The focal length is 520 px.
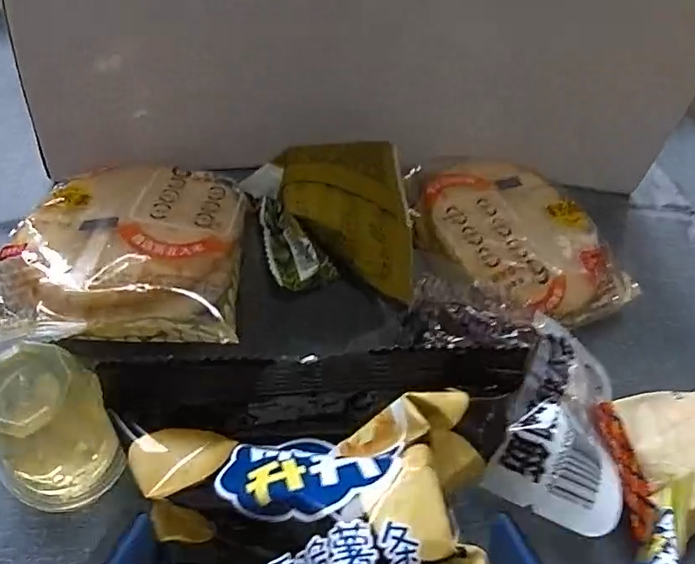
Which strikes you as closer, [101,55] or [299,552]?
[299,552]

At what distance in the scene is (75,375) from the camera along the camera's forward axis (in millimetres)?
118

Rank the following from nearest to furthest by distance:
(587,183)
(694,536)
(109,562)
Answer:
(109,562), (694,536), (587,183)

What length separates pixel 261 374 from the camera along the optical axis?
11.2cm

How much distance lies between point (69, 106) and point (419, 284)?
143 mm

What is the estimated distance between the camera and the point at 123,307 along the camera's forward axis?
0.418 feet

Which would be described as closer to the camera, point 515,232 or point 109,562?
point 109,562

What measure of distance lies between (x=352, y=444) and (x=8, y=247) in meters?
0.12

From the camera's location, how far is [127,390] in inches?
4.31

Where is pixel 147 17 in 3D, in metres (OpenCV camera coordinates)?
(-0.063, -0.090, 0.146)

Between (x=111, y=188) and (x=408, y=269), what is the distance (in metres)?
0.10

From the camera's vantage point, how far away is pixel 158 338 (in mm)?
131

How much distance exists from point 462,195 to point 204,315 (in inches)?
4.24

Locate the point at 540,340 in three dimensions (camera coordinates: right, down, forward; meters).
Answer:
(0.060, 0.017, 0.153)

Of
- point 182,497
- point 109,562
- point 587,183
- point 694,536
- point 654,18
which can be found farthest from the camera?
point 587,183

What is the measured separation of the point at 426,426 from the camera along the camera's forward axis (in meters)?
0.11

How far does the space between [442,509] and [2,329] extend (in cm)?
12.4

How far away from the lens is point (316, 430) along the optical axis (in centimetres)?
11.5

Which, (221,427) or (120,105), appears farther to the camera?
(120,105)

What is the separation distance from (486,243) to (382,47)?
7.9 cm

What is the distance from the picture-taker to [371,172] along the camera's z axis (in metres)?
0.18

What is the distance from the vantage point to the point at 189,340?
130 millimetres

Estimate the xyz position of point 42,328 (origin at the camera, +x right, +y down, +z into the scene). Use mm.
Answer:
(-82, 10, 122)
